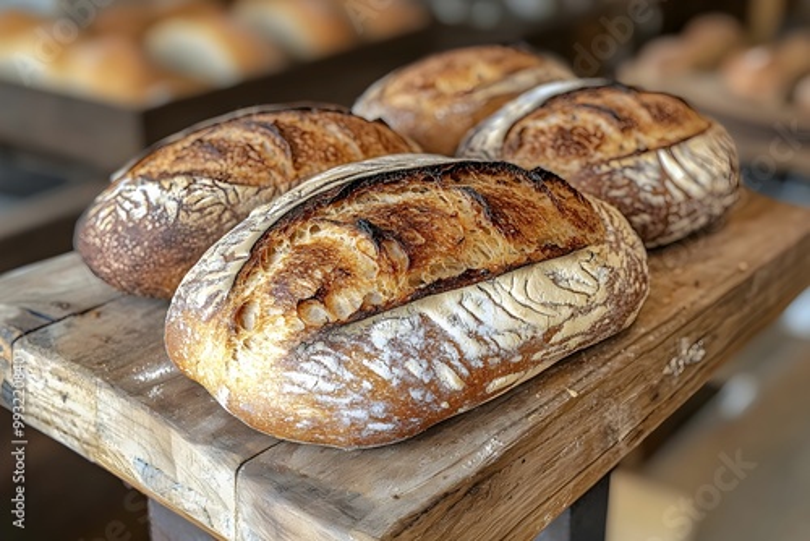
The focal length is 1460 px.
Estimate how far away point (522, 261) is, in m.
0.751
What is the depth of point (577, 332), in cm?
76.7
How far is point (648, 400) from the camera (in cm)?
80.9
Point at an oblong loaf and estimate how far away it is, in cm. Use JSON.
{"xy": [402, 295], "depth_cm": 71.7}
